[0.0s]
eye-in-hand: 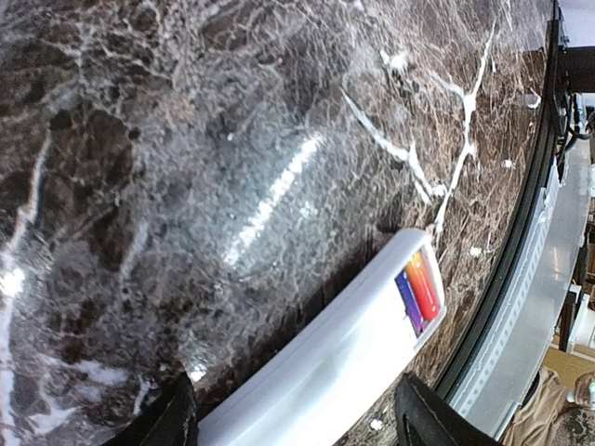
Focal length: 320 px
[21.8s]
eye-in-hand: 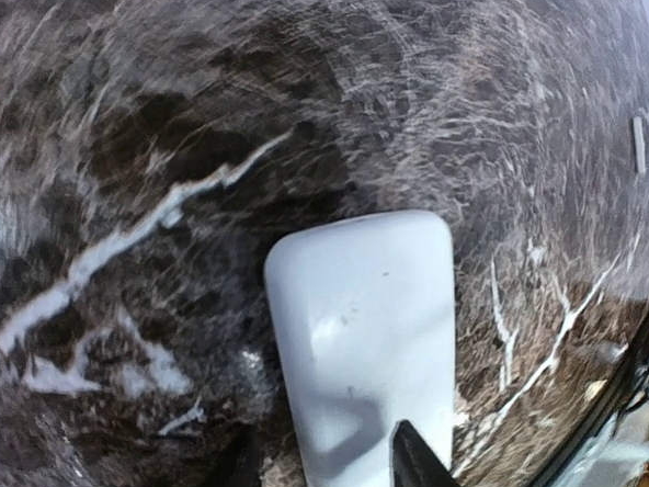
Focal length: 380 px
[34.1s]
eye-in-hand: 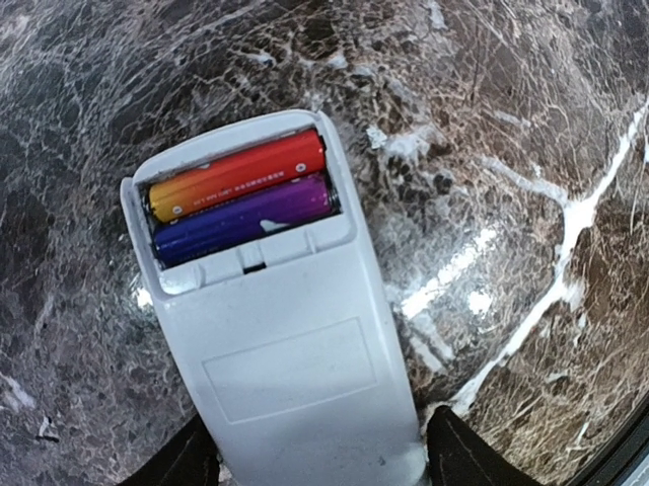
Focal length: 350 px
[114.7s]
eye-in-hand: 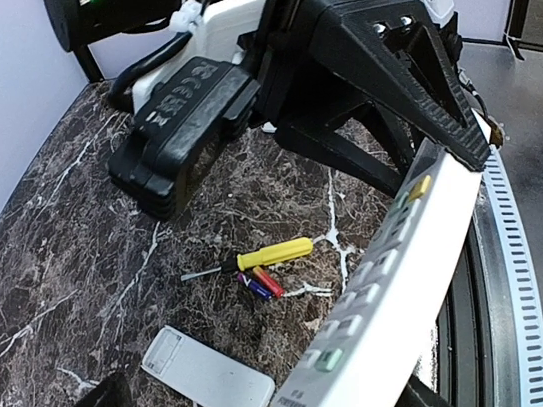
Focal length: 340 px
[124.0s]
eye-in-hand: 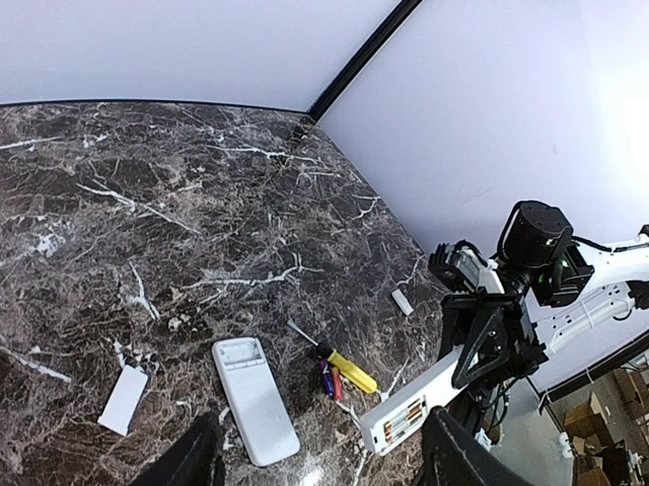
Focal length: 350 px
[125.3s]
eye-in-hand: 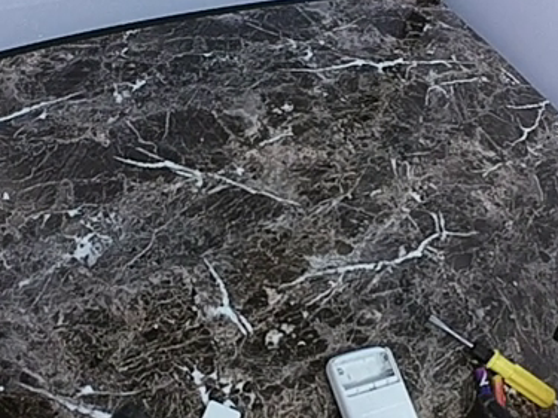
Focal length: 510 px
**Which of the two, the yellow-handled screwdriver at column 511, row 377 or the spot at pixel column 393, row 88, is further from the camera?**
the spot at pixel column 393, row 88

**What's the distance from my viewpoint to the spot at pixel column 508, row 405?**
approx. 0.40 m

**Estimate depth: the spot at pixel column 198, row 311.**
approx. 0.38 m

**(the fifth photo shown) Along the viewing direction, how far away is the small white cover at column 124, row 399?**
approx. 0.25 m

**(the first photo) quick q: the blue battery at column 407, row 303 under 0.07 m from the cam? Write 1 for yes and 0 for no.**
0

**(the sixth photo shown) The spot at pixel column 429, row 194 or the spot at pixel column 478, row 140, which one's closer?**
the spot at pixel column 429, row 194

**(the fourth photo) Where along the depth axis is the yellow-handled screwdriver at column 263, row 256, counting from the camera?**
approx. 0.36 m

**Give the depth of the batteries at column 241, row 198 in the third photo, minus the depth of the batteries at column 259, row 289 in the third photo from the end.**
-0.27 m

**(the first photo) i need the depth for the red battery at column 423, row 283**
approx. 0.12 m

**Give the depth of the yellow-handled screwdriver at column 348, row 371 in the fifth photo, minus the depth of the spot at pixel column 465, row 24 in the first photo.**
0.26 m

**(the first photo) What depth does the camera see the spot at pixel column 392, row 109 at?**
approx. 0.12 m

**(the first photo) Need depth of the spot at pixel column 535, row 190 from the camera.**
approx. 0.25 m

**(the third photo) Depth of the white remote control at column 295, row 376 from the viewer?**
approx. 0.08 m

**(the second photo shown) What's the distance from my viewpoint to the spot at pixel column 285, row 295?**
approx. 0.08 m

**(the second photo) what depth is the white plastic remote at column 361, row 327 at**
approx. 0.09 m

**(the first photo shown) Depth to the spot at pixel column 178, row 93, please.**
approx. 0.08 m

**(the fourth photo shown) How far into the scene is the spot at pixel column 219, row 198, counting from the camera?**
approx. 0.44 m

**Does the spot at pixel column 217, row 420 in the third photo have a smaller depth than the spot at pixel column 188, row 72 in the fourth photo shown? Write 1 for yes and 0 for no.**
1

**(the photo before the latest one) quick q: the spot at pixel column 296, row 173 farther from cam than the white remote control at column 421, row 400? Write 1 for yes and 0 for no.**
1

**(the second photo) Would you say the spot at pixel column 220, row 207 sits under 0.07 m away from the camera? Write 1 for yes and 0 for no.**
0

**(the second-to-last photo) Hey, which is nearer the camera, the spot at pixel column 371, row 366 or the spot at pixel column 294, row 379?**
the spot at pixel column 294, row 379

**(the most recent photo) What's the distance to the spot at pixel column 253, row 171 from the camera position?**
approx. 0.47 m

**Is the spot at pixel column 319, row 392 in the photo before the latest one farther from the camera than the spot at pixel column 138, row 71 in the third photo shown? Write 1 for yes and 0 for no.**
1

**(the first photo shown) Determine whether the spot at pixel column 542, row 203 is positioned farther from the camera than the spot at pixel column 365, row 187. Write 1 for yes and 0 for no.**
1

